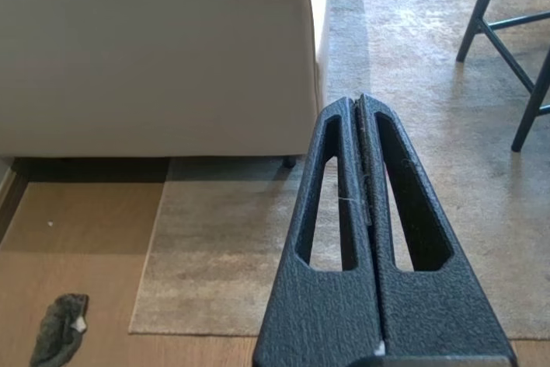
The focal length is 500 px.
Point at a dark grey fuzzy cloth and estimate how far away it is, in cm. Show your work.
Pixel: (60, 340)
Edge pixels: (39, 331), (80, 343)
Size in the image = sqrt((80 - 39)^2 + (343 - 331)^2) = 43 px
Real size ≈ 9.7 cm
Distance = focal length * real size / size in the image = 500 * 9.7 / 43 = 112.8 cm
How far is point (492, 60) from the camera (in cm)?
156.8
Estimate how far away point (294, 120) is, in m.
1.118
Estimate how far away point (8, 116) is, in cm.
113.6
